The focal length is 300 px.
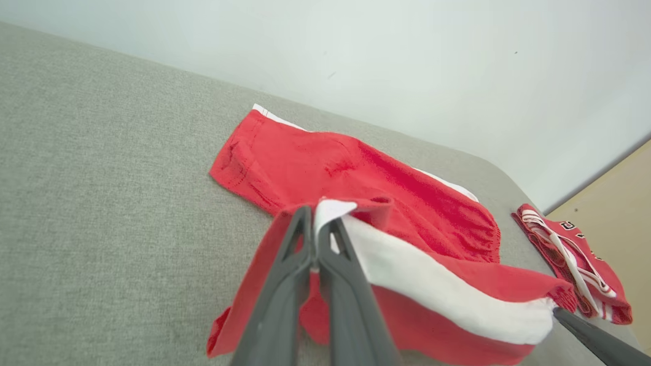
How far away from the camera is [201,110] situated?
0.292 m

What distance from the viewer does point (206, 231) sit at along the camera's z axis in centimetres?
20.2

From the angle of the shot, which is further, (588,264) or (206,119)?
(588,264)

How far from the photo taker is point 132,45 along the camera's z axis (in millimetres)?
441

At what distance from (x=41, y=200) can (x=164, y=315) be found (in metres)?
0.101

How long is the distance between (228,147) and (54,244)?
0.457 ft

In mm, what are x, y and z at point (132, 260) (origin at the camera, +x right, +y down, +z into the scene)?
(-113, 45, 168)

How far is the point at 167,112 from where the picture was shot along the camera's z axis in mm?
266

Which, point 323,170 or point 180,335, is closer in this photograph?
point 180,335

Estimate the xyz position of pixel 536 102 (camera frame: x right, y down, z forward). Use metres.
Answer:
(0.557, -0.214, 0.810)

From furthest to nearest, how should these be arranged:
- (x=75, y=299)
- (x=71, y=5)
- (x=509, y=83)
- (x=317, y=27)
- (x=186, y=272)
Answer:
(x=509, y=83), (x=317, y=27), (x=71, y=5), (x=186, y=272), (x=75, y=299)

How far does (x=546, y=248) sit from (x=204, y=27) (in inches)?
23.90

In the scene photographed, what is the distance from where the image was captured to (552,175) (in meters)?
1.106

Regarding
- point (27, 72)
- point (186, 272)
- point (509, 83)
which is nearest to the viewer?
point (186, 272)

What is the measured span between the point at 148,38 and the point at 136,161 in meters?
0.334

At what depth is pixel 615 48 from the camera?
2.458ft

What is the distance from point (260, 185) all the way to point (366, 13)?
0.422 meters

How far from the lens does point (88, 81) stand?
25.1cm

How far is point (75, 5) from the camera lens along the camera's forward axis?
1.257ft

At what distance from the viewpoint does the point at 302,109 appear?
0.416 m

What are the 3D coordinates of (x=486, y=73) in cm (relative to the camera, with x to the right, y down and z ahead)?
(36.4, -24.8, 69.2)

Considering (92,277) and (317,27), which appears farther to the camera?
(317,27)

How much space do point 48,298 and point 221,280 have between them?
0.087 m
